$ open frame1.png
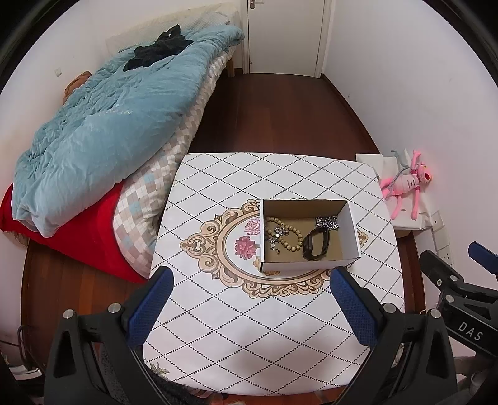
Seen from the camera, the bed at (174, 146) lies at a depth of 54 centimetres.
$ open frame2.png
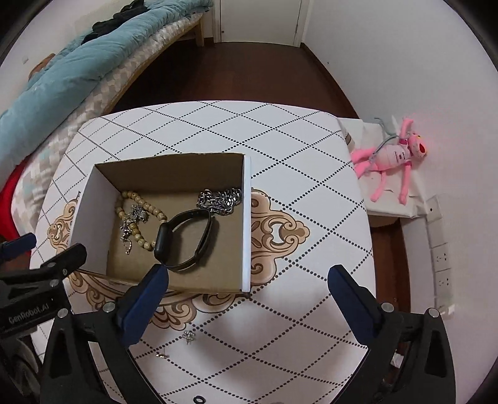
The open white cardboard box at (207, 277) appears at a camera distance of 19 centimetres.
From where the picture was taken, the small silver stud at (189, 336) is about 17 centimetres away.
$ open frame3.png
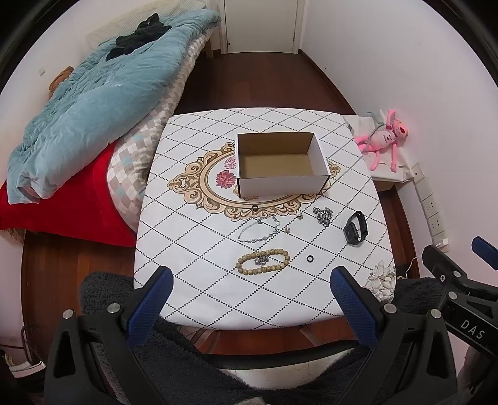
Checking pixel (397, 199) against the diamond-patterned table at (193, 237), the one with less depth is the diamond-patterned table at (193, 237).
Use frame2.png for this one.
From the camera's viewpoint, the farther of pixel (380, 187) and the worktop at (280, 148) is pixel (380, 187).
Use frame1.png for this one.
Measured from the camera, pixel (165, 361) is 26 centimetres away.
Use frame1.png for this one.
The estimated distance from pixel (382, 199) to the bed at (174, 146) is 63 centimetres.
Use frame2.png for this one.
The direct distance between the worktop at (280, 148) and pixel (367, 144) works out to 58 centimetres.
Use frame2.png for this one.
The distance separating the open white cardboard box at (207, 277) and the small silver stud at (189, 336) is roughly 7 centimetres.
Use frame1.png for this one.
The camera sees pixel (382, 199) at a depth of 43 centimetres.
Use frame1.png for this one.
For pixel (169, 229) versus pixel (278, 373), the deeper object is pixel (169, 229).
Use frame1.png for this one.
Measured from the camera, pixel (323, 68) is 168 centimetres away.
